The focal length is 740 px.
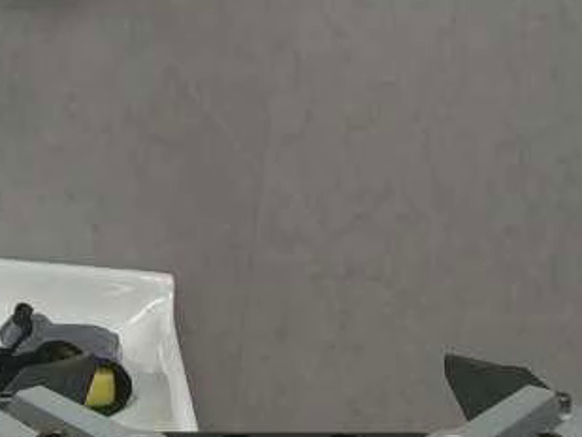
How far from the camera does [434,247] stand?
80.6 centimetres

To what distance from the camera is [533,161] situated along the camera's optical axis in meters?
0.820

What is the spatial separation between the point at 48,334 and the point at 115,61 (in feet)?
0.951

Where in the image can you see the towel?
(66, 364)

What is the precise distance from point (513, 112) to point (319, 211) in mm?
239

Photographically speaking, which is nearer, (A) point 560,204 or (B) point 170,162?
(B) point 170,162

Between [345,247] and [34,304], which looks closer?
[34,304]

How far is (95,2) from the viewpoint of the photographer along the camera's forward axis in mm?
691

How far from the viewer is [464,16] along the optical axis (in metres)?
0.780

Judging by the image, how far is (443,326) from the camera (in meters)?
0.820

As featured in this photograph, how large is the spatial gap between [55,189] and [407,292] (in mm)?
385

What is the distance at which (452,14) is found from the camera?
0.777 meters

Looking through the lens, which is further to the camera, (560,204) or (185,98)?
(560,204)

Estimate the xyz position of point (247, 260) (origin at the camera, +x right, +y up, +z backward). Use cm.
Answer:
(-4.5, -4.3, -76.0)

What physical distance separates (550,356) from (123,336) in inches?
19.10

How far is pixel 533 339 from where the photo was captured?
0.847 metres

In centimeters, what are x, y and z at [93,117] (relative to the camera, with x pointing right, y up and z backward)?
(-19.4, 9.9, -70.5)

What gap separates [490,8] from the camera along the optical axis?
786 mm
